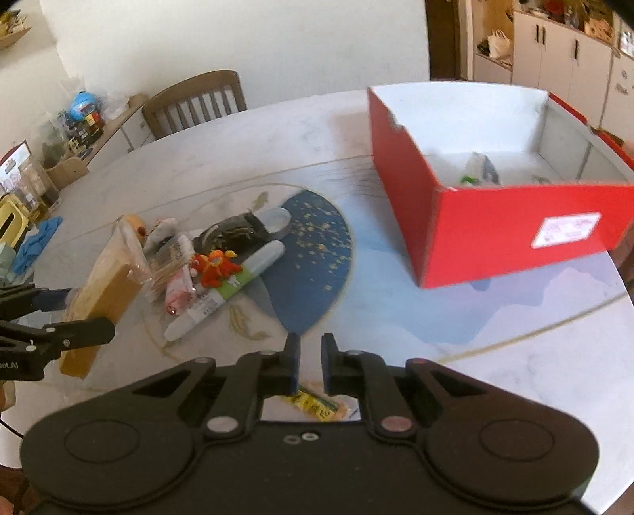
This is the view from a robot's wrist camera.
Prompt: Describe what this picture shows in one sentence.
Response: A black gripper is in front of a pale table holding a pile of small items and an open red box, with another gripper at the left holding a packet and a chair and cabinets in the background.

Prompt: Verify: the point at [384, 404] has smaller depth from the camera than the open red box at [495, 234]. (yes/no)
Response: yes

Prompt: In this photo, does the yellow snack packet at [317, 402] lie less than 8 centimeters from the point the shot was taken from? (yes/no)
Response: no

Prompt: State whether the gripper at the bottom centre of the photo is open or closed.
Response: Slightly open

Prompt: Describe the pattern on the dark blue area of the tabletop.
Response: It is scattered with small gold-coloured flecks.

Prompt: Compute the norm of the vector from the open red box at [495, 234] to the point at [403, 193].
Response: 9.1 centimeters

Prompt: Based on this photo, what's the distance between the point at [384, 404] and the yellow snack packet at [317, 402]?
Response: 13.8 centimeters

